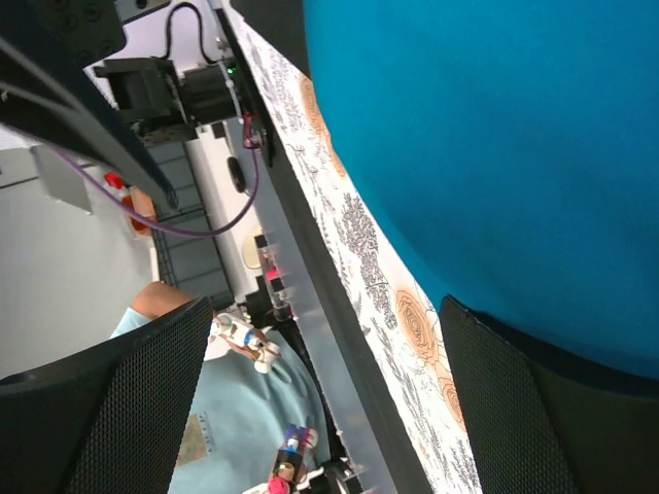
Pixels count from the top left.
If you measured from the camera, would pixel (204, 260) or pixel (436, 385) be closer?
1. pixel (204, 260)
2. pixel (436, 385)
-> 2
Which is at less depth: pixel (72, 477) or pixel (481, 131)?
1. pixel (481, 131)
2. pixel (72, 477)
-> 2
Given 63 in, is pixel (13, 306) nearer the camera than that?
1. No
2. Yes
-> 1
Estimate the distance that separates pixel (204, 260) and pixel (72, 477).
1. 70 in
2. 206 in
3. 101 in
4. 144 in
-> 3
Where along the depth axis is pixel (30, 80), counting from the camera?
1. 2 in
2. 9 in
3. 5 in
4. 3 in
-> 3
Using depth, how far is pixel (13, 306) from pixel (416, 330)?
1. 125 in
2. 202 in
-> 1
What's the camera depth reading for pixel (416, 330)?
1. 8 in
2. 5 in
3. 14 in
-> 1
